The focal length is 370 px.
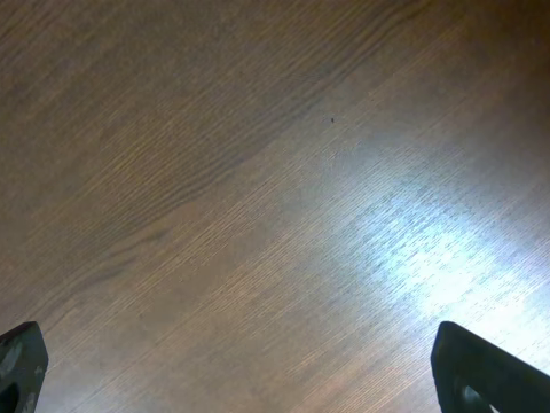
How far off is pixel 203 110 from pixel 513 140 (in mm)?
273

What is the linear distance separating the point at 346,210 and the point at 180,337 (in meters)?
0.188

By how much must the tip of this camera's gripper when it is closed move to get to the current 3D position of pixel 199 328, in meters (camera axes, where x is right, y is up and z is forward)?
(-0.060, -0.076, 0.239)

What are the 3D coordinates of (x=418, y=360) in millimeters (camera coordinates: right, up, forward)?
(144, -155, 387)

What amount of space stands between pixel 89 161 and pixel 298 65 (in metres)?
0.181

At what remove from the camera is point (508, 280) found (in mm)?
381

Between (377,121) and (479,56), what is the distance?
99 millimetres

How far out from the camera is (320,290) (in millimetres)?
347

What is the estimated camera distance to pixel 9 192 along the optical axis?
276mm

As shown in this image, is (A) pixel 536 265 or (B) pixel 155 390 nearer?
(B) pixel 155 390

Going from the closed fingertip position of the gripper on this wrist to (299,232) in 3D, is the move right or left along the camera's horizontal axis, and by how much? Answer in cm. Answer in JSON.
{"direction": "right", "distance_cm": 2.9}

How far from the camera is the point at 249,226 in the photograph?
319 mm

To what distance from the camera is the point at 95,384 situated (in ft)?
1.078

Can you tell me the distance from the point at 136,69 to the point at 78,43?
45mm

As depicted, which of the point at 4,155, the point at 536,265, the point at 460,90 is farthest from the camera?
the point at 536,265

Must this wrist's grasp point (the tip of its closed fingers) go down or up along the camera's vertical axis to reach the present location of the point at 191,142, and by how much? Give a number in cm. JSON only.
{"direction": "up", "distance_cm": 8.6}

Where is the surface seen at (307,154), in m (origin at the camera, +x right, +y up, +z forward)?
(0.027, 0.043, 0.314)

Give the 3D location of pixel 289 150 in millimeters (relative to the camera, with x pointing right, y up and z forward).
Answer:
(11, 46, 310)

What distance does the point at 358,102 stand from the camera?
12.25 inches

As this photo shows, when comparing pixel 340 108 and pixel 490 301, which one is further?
pixel 490 301

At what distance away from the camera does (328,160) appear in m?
0.318

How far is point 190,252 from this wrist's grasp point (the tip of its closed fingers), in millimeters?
230

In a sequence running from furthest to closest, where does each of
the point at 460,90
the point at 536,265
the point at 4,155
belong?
the point at 536,265 > the point at 460,90 > the point at 4,155

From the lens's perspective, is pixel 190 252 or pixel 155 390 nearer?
pixel 190 252

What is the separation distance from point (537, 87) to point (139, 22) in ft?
1.098

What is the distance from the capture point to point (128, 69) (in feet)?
0.892

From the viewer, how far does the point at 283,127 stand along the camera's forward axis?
305 mm
